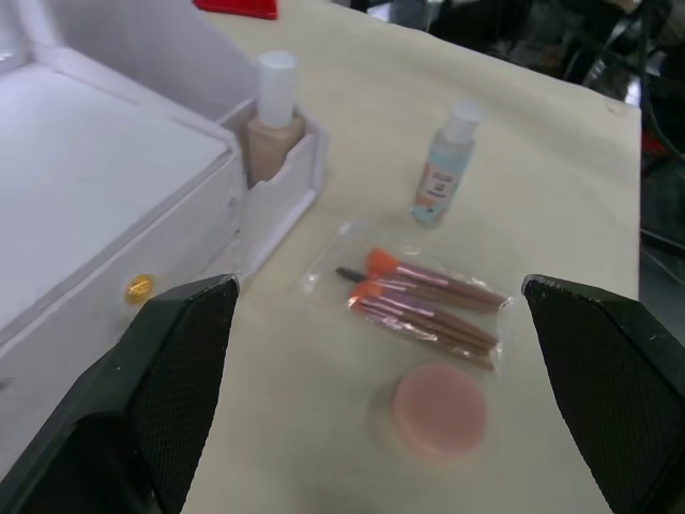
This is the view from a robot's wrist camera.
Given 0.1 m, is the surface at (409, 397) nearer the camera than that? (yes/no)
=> No
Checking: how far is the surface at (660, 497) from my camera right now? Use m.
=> 0.062
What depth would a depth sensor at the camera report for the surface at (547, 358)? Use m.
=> 0.092
